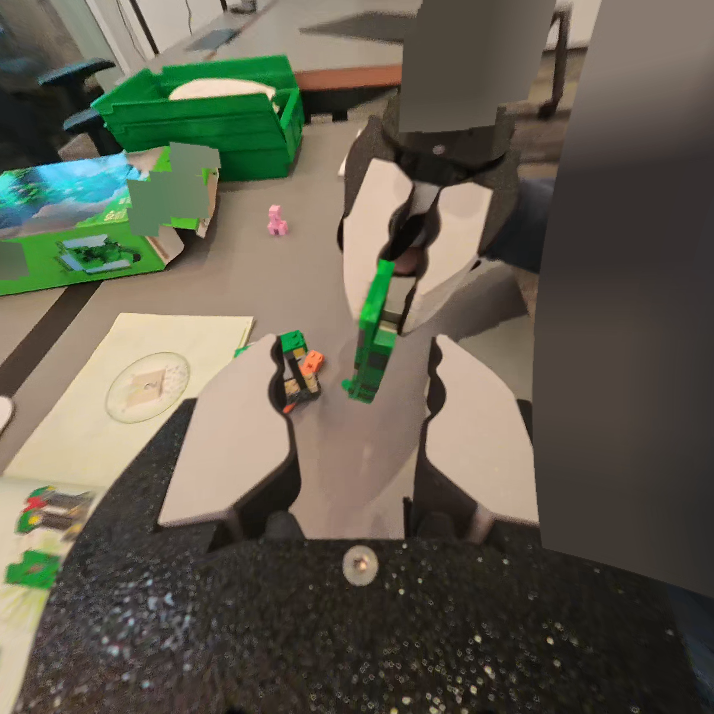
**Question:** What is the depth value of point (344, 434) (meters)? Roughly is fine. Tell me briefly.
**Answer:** Roughly 0.28 meters.

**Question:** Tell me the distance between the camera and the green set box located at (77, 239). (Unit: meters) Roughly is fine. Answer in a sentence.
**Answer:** The green set box located at (77, 239) sits about 0.37 meters away.

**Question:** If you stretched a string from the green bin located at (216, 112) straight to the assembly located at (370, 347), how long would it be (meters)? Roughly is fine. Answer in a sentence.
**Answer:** I'd say 0.55 meters.

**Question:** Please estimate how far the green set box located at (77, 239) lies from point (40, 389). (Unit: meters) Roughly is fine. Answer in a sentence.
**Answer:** The distance is about 0.19 meters.

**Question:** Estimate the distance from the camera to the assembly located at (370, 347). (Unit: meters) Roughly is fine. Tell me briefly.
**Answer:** Roughly 0.13 meters.

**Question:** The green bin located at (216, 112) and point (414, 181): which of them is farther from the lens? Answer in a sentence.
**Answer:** The farther one is the green bin located at (216, 112).

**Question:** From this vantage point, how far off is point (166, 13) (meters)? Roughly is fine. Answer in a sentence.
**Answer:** I'd estimate 2.88 meters.

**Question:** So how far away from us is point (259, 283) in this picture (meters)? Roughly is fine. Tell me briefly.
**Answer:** Approximately 0.40 meters.

